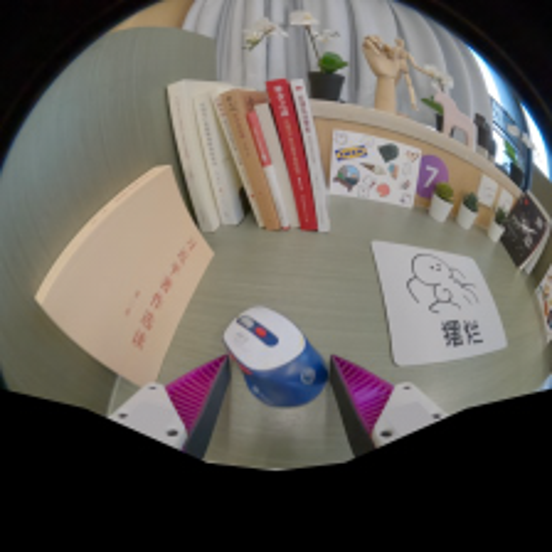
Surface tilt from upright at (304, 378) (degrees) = 48
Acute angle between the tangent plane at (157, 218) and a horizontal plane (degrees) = 81
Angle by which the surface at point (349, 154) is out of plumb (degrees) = 9
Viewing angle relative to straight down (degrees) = 43
